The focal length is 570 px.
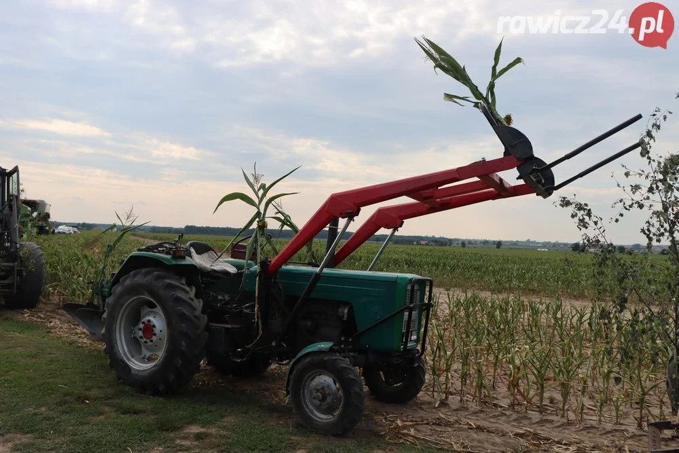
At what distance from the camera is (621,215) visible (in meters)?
4.43

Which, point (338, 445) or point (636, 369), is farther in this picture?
point (636, 369)

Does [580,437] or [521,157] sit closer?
[521,157]

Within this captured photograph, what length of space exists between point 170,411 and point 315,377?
1.19 m

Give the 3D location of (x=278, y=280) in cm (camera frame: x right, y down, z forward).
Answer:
(-51, 45, 473)

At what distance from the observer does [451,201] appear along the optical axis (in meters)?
4.35

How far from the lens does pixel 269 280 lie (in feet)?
15.2

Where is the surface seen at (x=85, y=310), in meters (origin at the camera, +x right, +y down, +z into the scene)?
(-2.60, 0.86, 5.81)

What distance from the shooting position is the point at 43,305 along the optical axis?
29.9 feet

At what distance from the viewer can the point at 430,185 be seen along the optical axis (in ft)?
12.8

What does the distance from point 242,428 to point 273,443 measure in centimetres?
38

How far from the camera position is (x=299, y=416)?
4270mm

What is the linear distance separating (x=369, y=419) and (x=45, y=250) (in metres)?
8.57

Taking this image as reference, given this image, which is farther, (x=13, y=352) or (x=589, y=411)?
(x=13, y=352)

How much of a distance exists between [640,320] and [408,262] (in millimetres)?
14722

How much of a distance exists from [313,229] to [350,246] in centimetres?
51

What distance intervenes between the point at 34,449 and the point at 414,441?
2.54 m

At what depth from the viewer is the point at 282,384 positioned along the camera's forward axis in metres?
5.48

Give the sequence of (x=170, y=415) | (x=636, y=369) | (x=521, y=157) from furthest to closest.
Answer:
1. (x=636, y=369)
2. (x=170, y=415)
3. (x=521, y=157)

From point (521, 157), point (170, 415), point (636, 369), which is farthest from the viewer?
point (636, 369)

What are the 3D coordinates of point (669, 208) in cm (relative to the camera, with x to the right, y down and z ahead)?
(248, -14, 425)

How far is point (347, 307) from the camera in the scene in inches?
181

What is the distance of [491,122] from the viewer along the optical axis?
367 centimetres
